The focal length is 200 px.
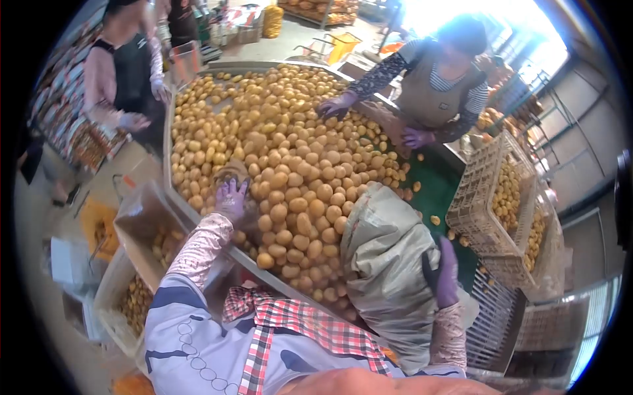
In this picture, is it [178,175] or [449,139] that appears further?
[449,139]

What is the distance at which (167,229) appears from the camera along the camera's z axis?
28.04 inches

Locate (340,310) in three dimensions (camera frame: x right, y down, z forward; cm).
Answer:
(4.9, 31.3, 51.9)

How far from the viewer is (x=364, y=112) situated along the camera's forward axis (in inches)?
33.86

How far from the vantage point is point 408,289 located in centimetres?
41.5

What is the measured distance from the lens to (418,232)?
1.752ft

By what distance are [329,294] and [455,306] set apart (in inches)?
13.60

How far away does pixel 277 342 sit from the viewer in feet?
0.702

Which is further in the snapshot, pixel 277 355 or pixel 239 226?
pixel 239 226

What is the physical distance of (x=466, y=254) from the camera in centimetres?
75.6

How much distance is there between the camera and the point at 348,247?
1.654 feet

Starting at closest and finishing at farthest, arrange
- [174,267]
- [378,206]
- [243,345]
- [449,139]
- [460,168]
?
[243,345]
[174,267]
[378,206]
[449,139]
[460,168]

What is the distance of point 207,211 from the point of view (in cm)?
56.3

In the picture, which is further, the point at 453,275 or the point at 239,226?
the point at 239,226

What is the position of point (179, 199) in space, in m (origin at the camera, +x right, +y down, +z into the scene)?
(-0.445, -0.005, 0.513)

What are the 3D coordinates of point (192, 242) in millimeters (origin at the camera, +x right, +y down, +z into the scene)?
(-270, 85, 350)

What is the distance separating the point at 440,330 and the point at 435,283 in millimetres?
112

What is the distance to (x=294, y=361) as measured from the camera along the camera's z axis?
0.188m

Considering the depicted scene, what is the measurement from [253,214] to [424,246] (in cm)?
48.6

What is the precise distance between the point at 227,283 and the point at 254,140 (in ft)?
3.162

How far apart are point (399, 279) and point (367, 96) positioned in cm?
84.3

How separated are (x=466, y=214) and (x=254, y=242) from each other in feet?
2.595

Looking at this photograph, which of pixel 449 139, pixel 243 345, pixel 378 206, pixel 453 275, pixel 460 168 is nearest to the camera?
pixel 243 345
